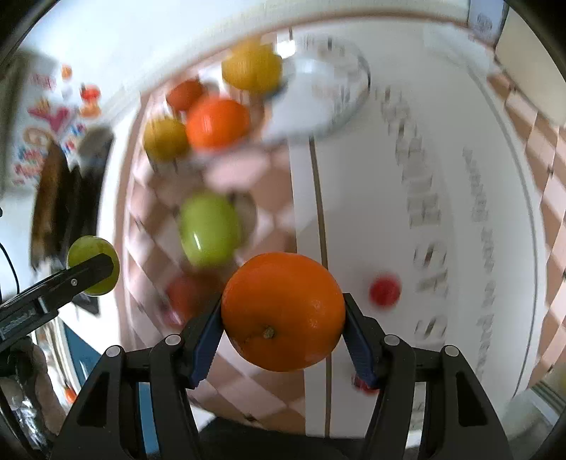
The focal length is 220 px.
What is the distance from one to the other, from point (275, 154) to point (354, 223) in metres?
0.10

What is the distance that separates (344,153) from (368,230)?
2.84 inches

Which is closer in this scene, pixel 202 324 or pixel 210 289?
pixel 202 324

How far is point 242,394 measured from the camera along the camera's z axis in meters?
0.19

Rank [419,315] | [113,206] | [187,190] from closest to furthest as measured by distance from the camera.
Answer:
[419,315], [187,190], [113,206]

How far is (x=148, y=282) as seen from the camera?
0.25 m

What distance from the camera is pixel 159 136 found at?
0.19m

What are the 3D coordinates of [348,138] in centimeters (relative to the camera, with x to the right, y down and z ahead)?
(6.2, -9.4, 17.9)

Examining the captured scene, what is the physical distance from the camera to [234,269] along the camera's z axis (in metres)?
0.21

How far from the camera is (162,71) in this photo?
0.937 feet

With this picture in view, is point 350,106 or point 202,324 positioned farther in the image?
point 350,106

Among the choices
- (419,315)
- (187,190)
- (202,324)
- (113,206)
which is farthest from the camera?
(113,206)

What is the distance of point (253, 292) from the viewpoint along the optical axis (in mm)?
89

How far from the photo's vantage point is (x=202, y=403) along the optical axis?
0.685 ft

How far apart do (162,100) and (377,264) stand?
0.43 m

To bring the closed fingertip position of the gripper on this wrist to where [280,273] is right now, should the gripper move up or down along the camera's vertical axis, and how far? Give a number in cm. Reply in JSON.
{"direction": "up", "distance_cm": 2.3}

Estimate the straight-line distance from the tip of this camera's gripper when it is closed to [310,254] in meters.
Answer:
0.06

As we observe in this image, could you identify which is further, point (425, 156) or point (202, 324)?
point (425, 156)

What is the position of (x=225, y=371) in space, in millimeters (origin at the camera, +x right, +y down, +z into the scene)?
(-61, 143, 201)

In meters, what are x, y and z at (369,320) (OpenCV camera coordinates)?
(0.038, 0.035, 0.085)

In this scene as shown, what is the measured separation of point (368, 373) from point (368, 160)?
16.6 centimetres

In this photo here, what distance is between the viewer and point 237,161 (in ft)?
0.71

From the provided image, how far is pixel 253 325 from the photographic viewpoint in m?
0.09

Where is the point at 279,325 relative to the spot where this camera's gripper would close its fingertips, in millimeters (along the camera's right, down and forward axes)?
(-2, -2, -45)

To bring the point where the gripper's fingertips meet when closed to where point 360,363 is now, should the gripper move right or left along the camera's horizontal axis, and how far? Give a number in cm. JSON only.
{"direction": "right", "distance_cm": 3.0}

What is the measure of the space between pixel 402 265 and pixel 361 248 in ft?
0.12

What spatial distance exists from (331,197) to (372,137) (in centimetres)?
7.1
